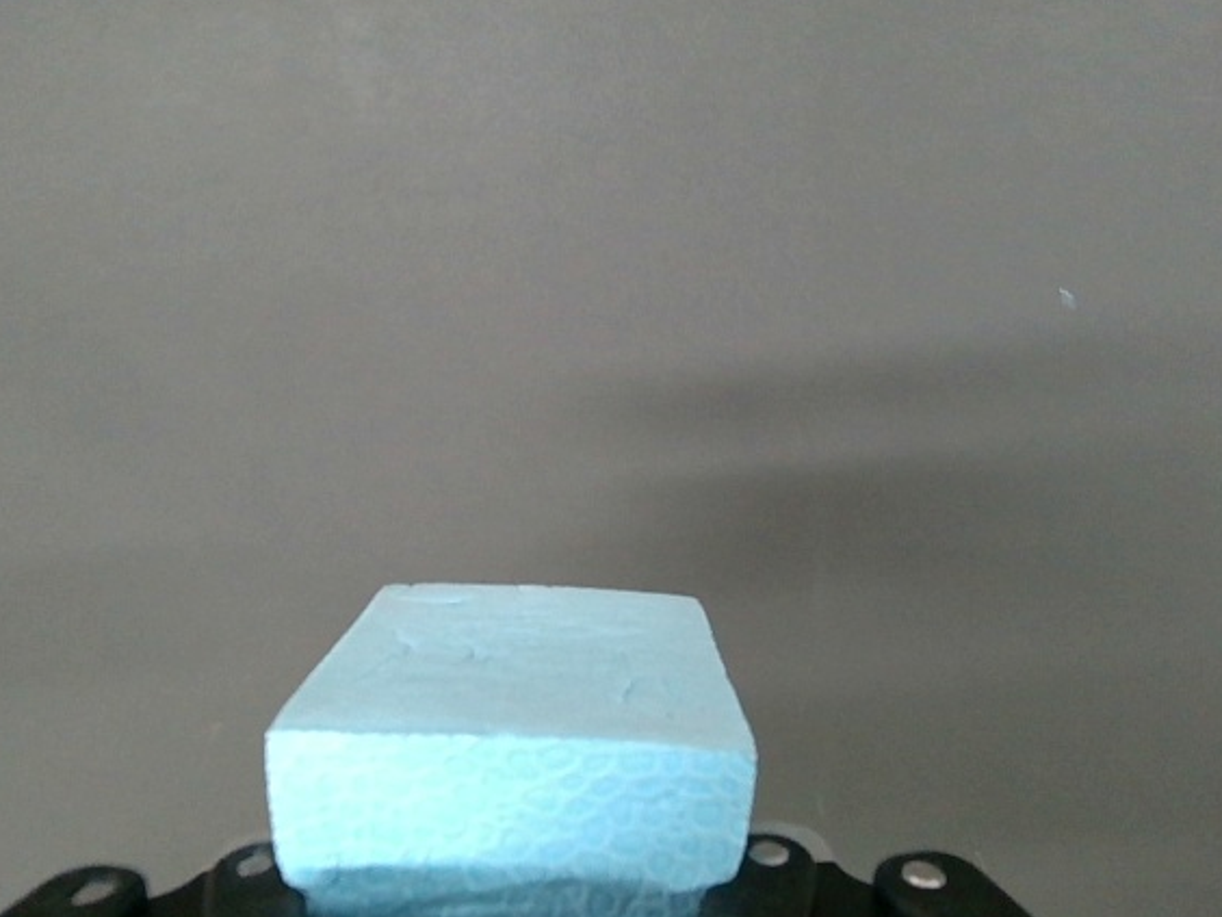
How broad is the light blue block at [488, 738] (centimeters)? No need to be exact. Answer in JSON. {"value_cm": 6}
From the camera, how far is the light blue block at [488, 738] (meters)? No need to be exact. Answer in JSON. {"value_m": 0.11}
